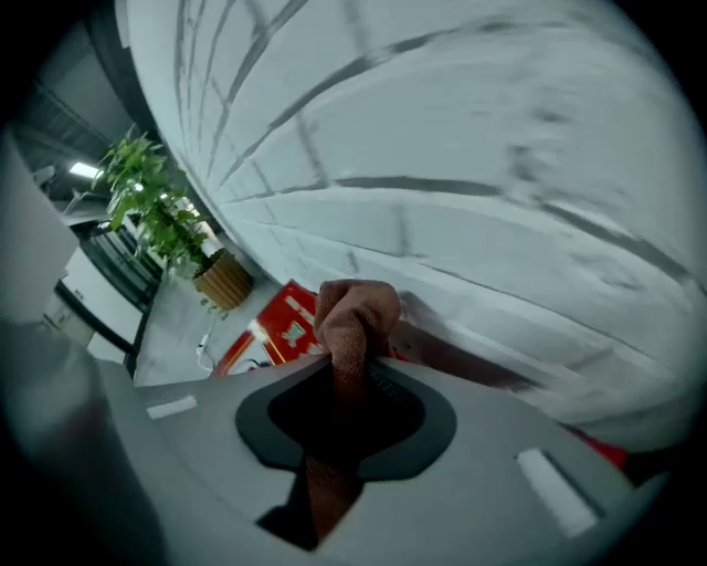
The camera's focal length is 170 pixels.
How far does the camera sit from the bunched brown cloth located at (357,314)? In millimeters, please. It's roughly 107 millimeters from the lens.
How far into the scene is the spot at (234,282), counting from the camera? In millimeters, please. Roughly 1114 millimeters from the viewpoint.
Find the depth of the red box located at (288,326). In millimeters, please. Depth: 152 millimeters.
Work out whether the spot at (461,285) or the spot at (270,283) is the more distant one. That would be the spot at (270,283).
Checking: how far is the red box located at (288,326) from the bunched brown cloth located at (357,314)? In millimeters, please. They're about 83 millimeters apart.
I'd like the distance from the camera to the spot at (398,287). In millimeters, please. The spot at (398,287) sits about 159 millimeters away.
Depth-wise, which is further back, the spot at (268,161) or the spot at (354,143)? That would be the spot at (268,161).
